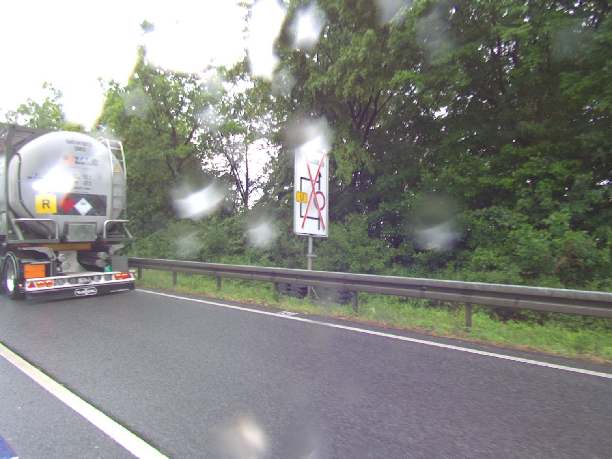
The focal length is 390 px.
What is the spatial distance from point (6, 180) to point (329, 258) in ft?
24.9

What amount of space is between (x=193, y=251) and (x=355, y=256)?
6201 millimetres

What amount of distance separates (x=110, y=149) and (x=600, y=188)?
9624 mm

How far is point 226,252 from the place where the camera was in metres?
13.5

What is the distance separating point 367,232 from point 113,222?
19.8 ft

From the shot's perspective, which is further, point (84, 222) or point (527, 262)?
point (84, 222)

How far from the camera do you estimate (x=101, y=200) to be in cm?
828

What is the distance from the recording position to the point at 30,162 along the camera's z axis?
25.1ft

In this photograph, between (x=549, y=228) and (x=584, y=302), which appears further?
(x=549, y=228)

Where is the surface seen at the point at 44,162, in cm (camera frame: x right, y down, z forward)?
(-512, -128, 750)

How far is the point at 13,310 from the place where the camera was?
24.4 feet

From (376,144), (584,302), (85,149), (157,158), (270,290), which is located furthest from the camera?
(157,158)

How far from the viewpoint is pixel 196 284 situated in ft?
33.6

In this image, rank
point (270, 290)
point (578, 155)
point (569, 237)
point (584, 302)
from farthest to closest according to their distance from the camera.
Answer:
point (270, 290)
point (578, 155)
point (569, 237)
point (584, 302)

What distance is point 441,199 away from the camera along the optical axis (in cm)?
1003

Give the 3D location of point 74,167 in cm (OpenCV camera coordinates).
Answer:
(-472, -122, 783)

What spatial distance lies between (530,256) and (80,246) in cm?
966

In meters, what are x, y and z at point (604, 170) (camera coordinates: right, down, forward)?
(5.87, -1.13, 8.00)

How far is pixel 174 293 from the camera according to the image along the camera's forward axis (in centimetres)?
964

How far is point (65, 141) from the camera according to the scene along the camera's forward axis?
782 cm

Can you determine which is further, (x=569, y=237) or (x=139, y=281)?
(x=139, y=281)

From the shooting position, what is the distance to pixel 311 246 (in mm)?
11762

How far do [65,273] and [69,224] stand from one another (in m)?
1.03
